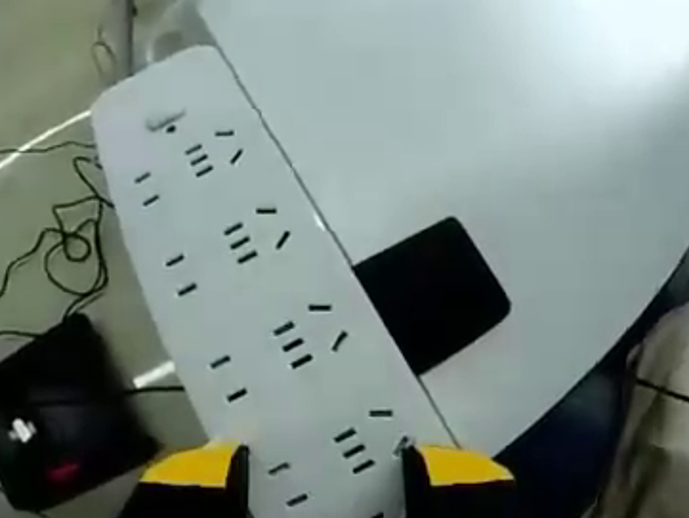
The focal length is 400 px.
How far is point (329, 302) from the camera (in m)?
0.139
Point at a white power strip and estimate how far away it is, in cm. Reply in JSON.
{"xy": [294, 371], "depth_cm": 13.1}
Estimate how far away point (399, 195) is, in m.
0.172
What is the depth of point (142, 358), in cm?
84.6
